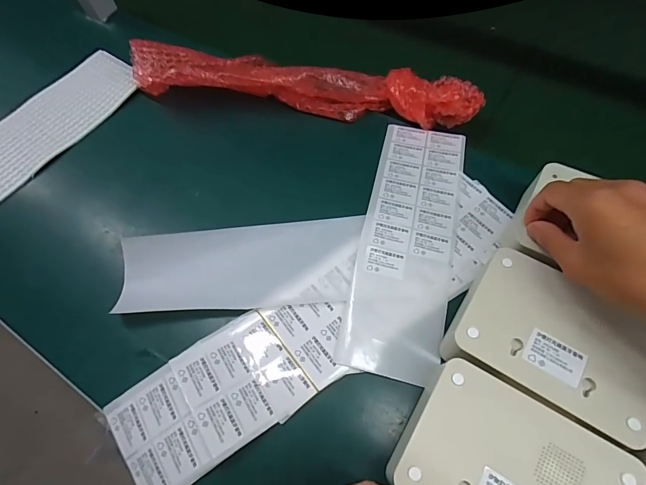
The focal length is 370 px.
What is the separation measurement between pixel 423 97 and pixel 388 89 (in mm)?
50

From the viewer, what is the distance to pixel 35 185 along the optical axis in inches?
17.71

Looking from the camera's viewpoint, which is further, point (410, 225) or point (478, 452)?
point (410, 225)

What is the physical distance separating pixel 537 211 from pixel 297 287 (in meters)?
0.227

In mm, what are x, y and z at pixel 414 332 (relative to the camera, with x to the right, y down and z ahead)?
(83, 82, 339)

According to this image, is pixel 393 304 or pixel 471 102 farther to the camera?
pixel 471 102

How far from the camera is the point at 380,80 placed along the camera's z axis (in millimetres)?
468

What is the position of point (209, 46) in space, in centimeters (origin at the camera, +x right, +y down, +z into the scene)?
(-21.7, -37.5, 71.1)

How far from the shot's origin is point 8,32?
0.586 metres

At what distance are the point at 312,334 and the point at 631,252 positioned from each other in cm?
24.9

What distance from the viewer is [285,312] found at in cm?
36.0

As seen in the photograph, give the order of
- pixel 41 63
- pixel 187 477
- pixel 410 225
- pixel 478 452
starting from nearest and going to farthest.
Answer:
1. pixel 478 452
2. pixel 187 477
3. pixel 410 225
4. pixel 41 63

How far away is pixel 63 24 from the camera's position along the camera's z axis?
2.081ft

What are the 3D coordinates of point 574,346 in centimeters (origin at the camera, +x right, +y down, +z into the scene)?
(19.1, 7.9, 28.2)

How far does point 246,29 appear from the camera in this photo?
0.728m

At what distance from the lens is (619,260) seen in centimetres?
24.1

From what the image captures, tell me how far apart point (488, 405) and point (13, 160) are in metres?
0.588

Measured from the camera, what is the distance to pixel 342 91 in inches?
18.77

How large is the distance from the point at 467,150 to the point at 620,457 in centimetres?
32.1

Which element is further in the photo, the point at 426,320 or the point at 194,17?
the point at 194,17

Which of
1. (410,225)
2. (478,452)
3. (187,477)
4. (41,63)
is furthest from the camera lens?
(41,63)

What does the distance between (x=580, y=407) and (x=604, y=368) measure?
3.7 cm

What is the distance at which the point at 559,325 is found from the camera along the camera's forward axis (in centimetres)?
29.0
